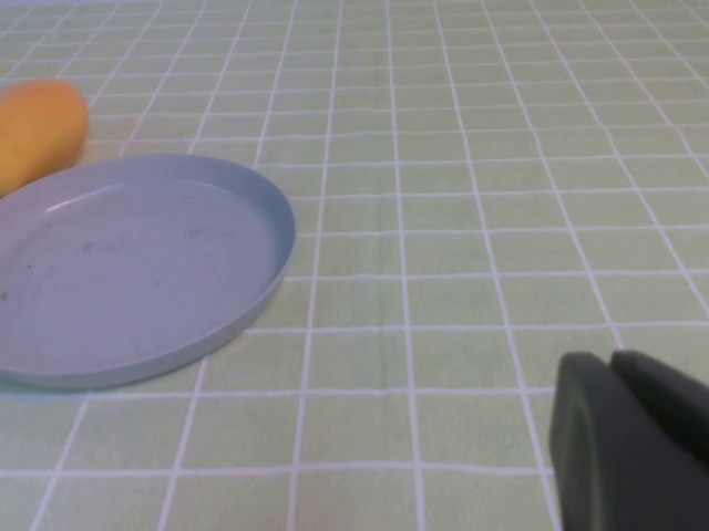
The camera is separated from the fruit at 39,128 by forty-three centimetres.
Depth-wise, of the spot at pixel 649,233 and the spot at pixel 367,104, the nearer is the spot at pixel 649,233.
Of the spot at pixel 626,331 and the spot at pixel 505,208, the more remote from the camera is the spot at pixel 505,208.
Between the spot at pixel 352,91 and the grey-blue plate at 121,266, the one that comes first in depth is the grey-blue plate at 121,266.
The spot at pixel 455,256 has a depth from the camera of thirty-seven centimetres.
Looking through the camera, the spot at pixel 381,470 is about twenty-seven centimetres away.
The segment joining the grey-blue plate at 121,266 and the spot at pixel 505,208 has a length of twenty-three centimetres.
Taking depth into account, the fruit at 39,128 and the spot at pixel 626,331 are thirty-seven centimetres apart.
